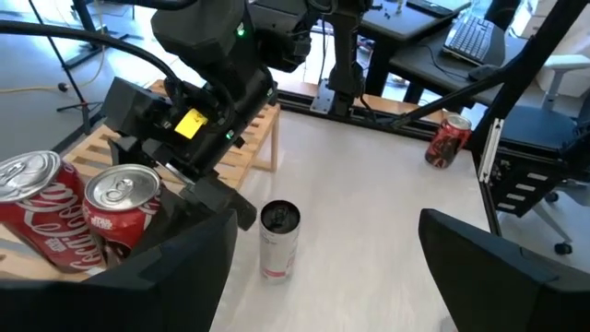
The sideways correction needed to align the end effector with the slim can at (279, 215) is 0.04 metres to the left.
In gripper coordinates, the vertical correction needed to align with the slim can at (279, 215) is 0.14 metres down.
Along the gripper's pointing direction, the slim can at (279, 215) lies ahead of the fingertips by 0.26 metres.
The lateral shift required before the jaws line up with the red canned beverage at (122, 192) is 0.15 metres to the left.
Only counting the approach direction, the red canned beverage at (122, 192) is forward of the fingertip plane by 0.12 metres.
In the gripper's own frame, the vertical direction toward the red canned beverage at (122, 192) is down.
